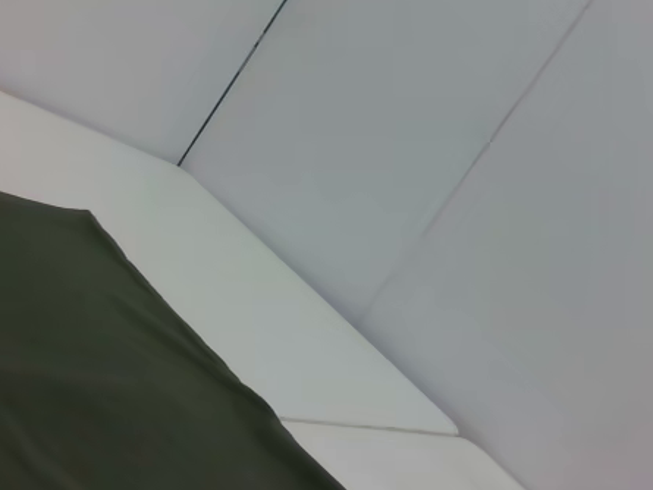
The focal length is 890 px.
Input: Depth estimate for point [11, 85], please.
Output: Somewhere near 102.6 centimeters.
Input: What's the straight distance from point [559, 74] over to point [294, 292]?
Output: 39.1 centimeters or so.
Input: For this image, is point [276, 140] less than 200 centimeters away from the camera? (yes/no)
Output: Yes.
